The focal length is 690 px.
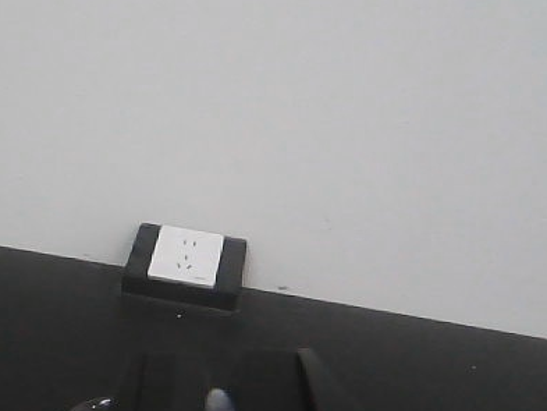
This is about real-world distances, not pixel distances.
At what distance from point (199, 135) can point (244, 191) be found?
93mm

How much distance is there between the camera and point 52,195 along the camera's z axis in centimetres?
91.6

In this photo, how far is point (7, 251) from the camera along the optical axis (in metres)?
0.920

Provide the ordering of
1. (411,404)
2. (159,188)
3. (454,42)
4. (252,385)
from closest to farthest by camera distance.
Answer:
(252,385) < (411,404) < (454,42) < (159,188)

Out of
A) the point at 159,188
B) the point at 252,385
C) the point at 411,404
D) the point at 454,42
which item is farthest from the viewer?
the point at 159,188

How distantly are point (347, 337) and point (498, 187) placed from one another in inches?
10.65

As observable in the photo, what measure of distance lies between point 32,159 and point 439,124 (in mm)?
529

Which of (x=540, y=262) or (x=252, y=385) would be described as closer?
(x=252, y=385)

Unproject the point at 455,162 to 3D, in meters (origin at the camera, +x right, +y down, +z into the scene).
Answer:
(0.226, -0.053, 0.884)

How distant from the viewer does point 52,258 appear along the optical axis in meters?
0.920

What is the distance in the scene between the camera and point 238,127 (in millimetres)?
883

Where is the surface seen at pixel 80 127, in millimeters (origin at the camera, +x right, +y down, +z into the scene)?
(-254, -102, 890)

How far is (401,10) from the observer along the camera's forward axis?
2.763ft

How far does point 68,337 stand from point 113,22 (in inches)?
15.61

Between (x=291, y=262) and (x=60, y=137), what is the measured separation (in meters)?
0.350

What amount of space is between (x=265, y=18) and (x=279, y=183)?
207 millimetres

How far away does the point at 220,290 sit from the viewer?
0.847 metres

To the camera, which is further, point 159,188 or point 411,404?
point 159,188

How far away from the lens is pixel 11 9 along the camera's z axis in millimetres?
857

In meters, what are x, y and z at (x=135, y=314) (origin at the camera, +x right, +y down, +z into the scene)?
(-0.162, 0.129, 0.798)

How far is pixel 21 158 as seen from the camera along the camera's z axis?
0.904 meters

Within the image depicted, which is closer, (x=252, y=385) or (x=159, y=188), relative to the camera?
(x=252, y=385)

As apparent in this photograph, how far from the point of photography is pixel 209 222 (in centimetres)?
91.6
